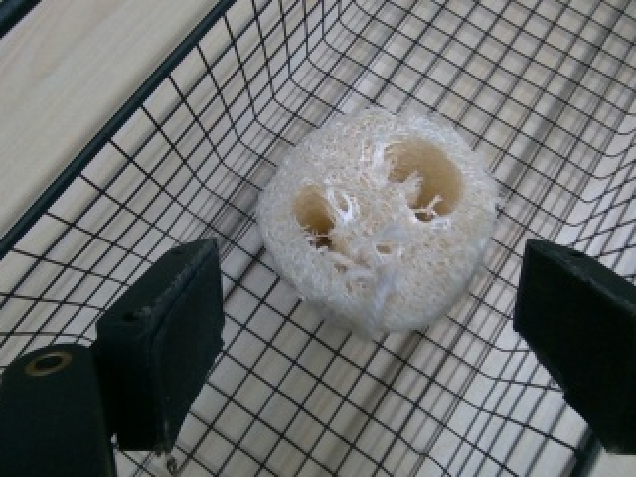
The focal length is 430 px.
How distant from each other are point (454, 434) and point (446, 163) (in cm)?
11.8

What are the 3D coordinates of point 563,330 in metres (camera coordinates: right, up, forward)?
(0.047, -0.018, 0.081)

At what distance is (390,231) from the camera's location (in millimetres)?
104

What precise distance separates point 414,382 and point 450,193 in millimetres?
98

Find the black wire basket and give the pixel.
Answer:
(70,175)

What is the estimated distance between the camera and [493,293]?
7.26 inches

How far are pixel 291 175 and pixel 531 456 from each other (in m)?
0.150

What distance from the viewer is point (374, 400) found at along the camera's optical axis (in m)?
0.174

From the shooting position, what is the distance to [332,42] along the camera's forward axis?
0.694 feet

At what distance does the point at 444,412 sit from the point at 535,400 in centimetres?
3.9

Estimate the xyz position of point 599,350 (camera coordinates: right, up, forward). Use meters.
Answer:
(0.048, -0.019, 0.072)

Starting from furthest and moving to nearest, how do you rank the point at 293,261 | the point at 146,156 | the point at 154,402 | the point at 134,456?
the point at 146,156
the point at 134,456
the point at 293,261
the point at 154,402

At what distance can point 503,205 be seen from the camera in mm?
193

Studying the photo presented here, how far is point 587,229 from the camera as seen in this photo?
191 millimetres

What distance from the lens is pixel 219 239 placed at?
188 millimetres

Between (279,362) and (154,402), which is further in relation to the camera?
(279,362)

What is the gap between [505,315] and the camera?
7.17 inches

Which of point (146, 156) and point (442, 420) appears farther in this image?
point (146, 156)
